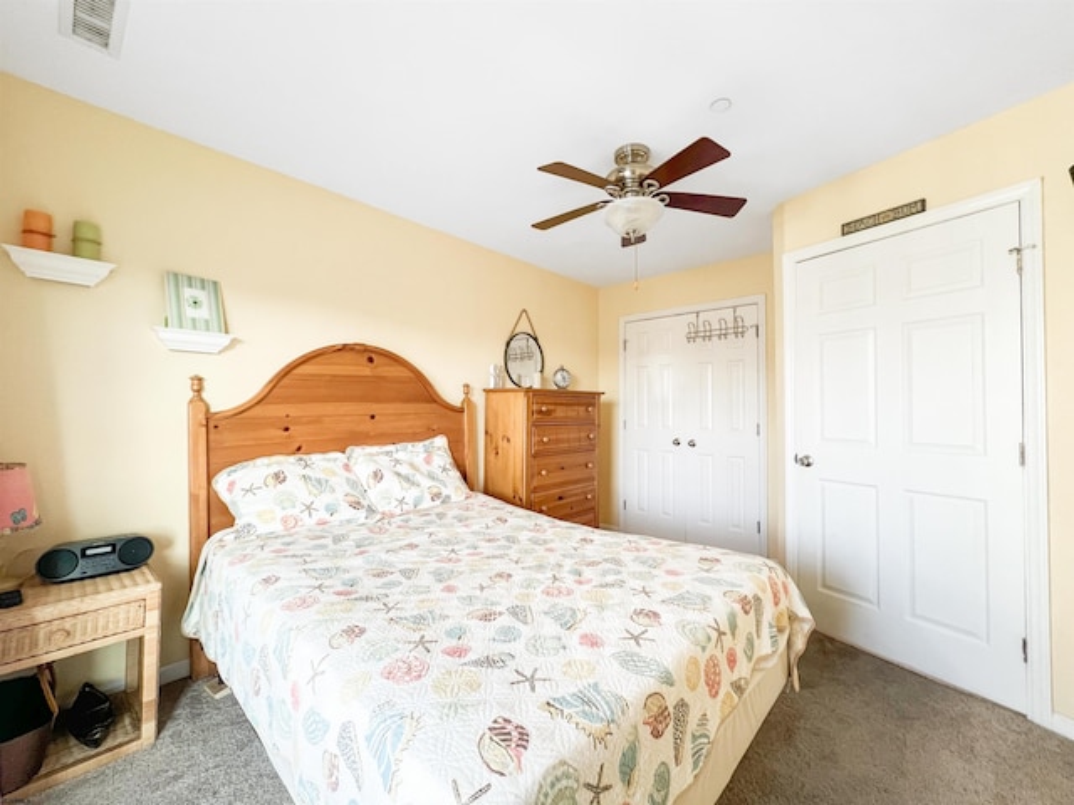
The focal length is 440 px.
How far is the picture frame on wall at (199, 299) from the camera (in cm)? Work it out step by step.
Opposite edges: (165, 302), (224, 302)
Actual size across the view ≈ 27.1 cm
Apparent size = 224 - 165 = 59 px
Depth = focal length * actual size / apparent size = 440 * 27.1 / 59 = 202.1 cm
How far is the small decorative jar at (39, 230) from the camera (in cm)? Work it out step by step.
Opposite edges: (37, 210), (37, 249)
Actual size across the view ≈ 14.9 cm
Apparent size = 249 - 210 = 39 px
Depth = focal length * actual size / apparent size = 440 * 14.9 / 39 = 168.1 cm
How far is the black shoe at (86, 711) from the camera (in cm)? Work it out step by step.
Opposite edges: (105, 692), (76, 741)
Actual size across the view ≈ 20.6 cm
Apparent size = sqrt((105 - 76)^2 + (741 - 692)^2) = 57 px
Depth = focal length * actual size / apparent size = 440 * 20.6 / 57 = 159.0 cm
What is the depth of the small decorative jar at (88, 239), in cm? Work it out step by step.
Opposite edges: (86, 220), (87, 258)
Actual size across the view ≈ 15.3 cm
Apparent size = sqrt((87 - 86)^2 + (258 - 220)^2) = 38 px
Depth = focal length * actual size / apparent size = 440 * 15.3 / 38 = 177.2 cm
